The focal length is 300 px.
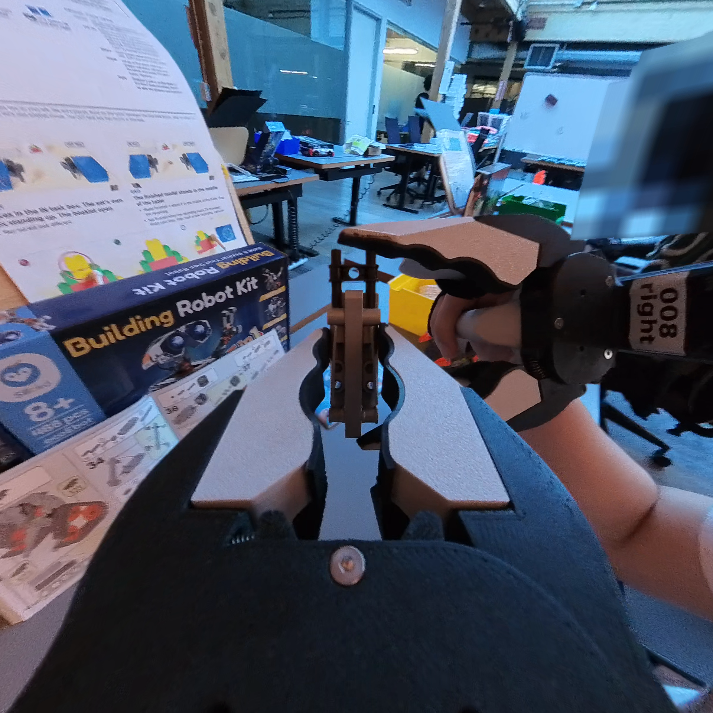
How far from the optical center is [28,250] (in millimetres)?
298

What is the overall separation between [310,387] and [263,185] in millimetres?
2117

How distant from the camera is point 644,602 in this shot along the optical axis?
741mm

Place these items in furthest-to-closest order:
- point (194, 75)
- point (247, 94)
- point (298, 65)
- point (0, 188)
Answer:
point (298, 65) → point (194, 75) → point (247, 94) → point (0, 188)

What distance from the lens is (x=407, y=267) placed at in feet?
0.576

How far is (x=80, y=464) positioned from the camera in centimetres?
28.9

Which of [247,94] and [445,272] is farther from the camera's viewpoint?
[247,94]

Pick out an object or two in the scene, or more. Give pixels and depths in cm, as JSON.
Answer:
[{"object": "open instruction booklet", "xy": [77, 482], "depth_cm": 28.9}, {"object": "yellow bin", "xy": [409, 305], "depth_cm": 64.2}, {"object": "large printed sheet", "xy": [96, 135], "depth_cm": 32.8}, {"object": "small grey brick assembly", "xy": [353, 308], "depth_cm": 13.0}, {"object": "dark blue kit box", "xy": [154, 320], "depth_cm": 30.5}]

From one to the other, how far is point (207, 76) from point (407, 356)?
3432 mm

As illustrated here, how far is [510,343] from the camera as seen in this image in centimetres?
17.9

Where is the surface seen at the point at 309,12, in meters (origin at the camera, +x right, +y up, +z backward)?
(-0.679, 4.931, -4.288)

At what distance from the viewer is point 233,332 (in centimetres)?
39.2

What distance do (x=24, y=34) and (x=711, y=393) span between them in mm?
1623

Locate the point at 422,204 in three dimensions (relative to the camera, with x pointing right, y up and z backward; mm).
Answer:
(1040, 2398, -4718)

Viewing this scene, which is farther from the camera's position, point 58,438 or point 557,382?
point 58,438

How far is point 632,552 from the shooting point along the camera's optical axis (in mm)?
280

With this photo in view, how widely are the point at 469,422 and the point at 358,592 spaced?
0.050 m

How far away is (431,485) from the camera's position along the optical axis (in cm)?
6.6
